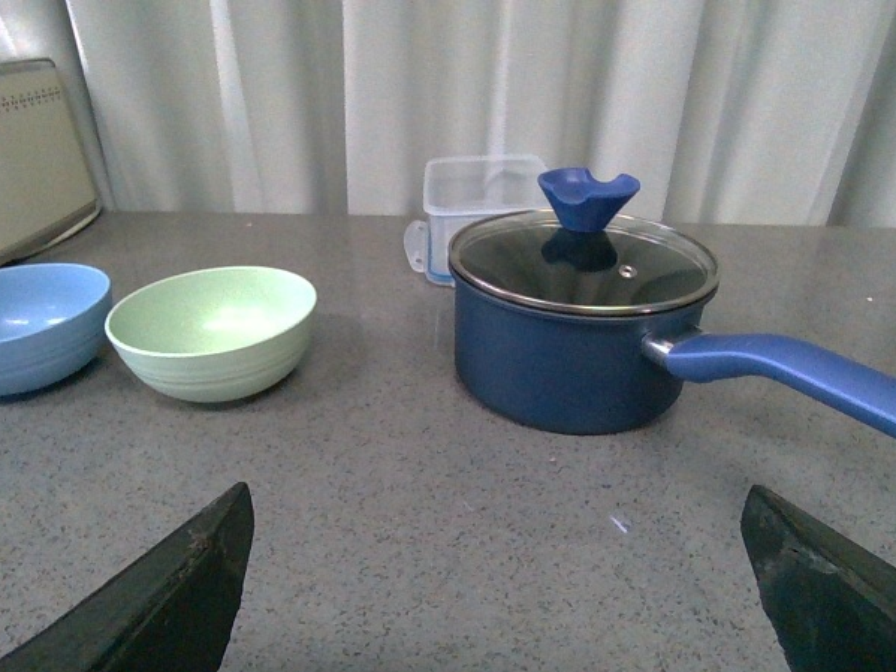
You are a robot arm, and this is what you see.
For the next grasp on the green bowl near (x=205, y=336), shift left or shift right? Reply in plain English.
For the green bowl, it's left.
Along the approach direction, how far is the green bowl past the fingertips? Reply in plain English.
Close to 12.5 inches.
